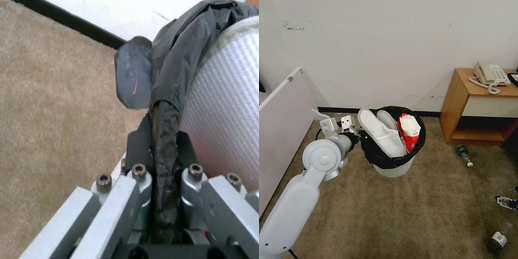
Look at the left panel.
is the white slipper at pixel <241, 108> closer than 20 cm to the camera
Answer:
Yes.
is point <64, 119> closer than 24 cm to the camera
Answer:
No.
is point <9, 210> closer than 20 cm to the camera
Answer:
No.
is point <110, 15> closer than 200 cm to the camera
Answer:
Yes.
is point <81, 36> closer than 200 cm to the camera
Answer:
Yes.
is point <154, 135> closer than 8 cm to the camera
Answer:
No.
